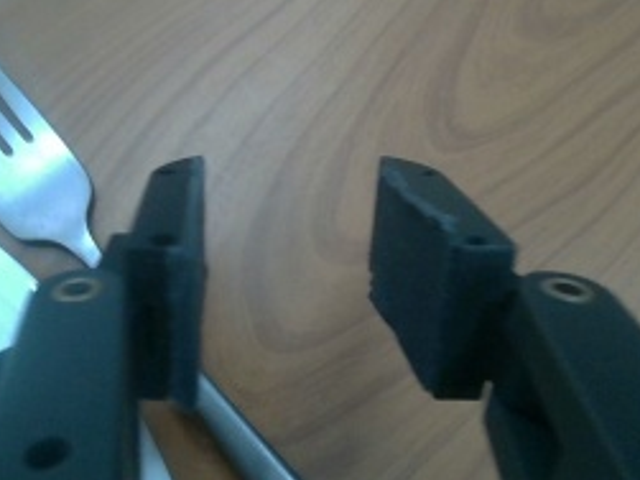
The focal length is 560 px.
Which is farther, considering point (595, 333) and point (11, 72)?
point (11, 72)

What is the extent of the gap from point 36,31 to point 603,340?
14.2 cm

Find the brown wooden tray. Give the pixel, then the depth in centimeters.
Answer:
(480,77), 16.6 centimeters

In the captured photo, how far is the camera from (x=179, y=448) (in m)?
0.12

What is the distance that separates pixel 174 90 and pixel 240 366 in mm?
73

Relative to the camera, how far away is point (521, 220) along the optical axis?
0.517 ft

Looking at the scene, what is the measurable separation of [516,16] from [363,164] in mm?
70

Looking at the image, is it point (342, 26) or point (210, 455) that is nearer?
point (210, 455)

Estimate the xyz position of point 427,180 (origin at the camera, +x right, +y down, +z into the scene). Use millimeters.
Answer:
(19, -11, 103)

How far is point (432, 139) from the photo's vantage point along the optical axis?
0.515ft

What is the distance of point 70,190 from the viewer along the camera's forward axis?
12.8cm

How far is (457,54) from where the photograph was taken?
0.543 feet

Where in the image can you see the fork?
[16, 169]

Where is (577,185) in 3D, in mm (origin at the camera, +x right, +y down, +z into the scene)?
(71, -15, 165)

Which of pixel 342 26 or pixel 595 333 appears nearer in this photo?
pixel 595 333

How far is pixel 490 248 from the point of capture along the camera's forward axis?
8.2 cm

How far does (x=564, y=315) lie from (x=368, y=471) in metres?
0.07

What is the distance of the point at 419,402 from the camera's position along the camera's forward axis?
0.14m

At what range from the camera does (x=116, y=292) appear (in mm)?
75
